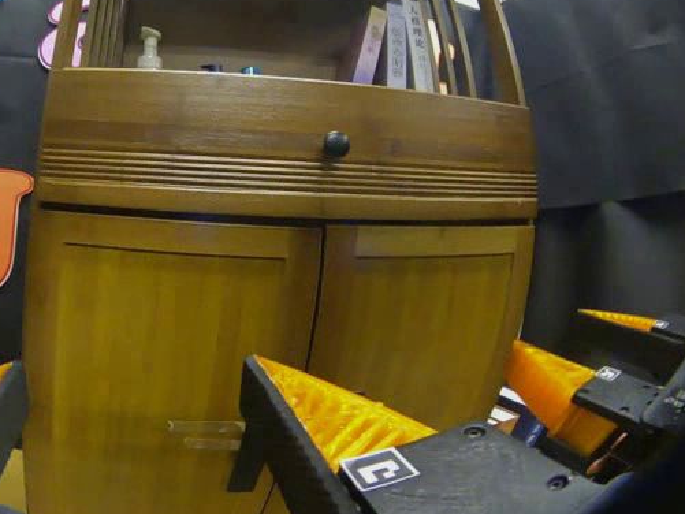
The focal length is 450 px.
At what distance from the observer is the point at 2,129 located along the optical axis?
1.849 feet

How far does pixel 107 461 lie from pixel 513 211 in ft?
1.662

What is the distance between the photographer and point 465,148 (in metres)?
0.434

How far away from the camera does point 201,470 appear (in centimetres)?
41.1

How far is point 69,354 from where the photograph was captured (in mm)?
331

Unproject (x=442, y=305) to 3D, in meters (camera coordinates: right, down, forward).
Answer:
(0.108, 0.059, 0.455)

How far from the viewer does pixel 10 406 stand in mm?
103

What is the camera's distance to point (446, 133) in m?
0.423

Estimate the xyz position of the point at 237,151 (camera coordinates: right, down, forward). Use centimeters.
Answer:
(-8.6, -10.0, 34.6)

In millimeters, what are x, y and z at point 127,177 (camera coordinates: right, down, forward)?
(-172, -72, 317)

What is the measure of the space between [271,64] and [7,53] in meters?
0.548

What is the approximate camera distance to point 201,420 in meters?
0.394

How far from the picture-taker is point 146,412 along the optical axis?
1.217 feet

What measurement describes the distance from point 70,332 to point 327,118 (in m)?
0.316

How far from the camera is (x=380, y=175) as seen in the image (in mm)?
399

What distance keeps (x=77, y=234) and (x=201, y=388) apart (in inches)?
7.92

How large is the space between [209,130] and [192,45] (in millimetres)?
568

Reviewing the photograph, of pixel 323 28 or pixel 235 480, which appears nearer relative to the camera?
pixel 235 480

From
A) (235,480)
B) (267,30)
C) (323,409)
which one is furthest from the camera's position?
(267,30)

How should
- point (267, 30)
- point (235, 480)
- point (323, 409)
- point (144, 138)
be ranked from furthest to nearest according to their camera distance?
point (267, 30), point (235, 480), point (144, 138), point (323, 409)

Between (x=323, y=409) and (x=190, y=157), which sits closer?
(x=323, y=409)

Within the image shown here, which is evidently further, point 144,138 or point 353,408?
point 144,138

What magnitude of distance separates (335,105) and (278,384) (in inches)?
12.10
